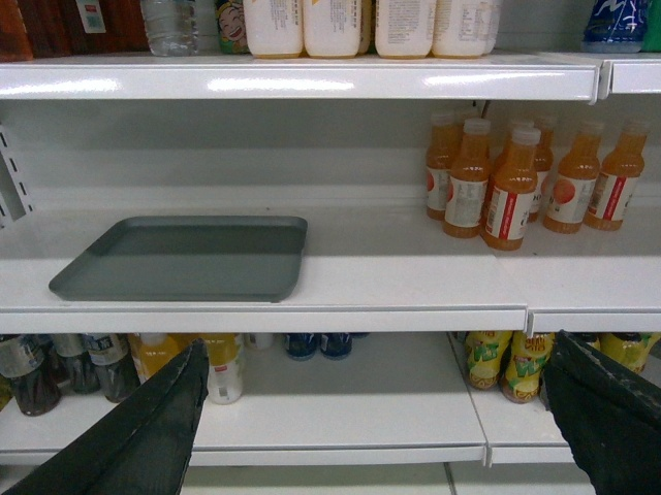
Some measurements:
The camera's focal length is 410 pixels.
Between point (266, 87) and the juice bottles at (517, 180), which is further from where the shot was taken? The juice bottles at (517, 180).
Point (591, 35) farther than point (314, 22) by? ~3.6 inches.
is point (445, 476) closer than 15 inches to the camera No.
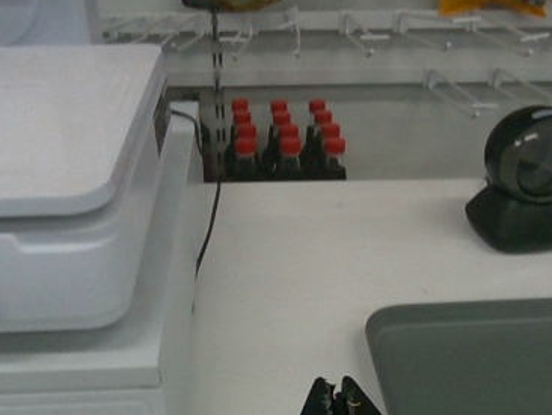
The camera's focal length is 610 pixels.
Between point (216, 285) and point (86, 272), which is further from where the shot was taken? Point (216, 285).
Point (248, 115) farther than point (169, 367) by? ~28.9 inches.
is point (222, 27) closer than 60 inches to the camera Yes.
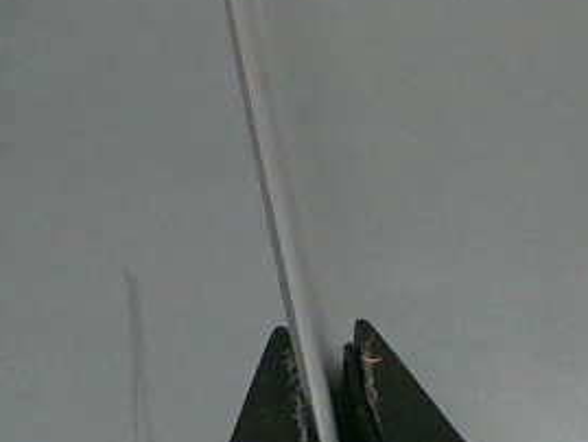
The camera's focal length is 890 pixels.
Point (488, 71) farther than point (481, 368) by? ~0.9 inches.
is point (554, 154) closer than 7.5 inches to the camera Yes.
